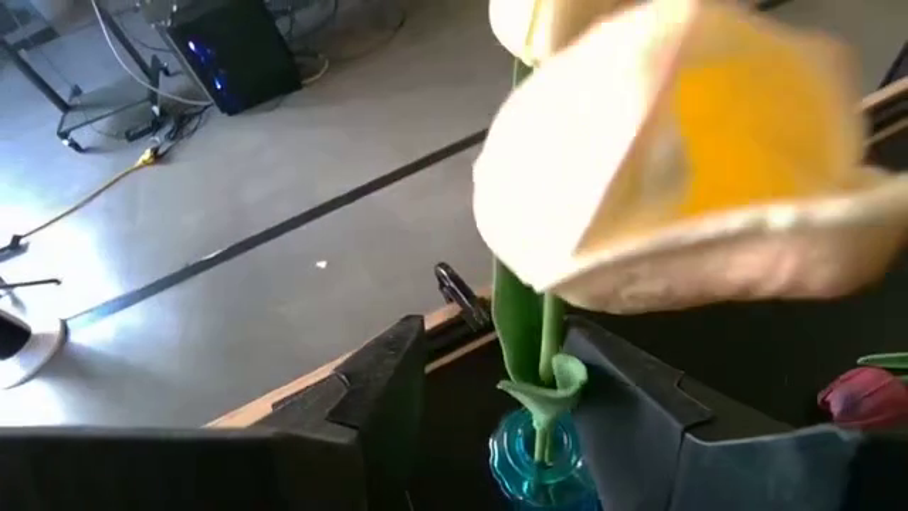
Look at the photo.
To center on the red tulip located at 866,398, the arm must translate right.
The gripper's remaining advance to be level with the red tulip located at 866,398 is 14.0 cm.
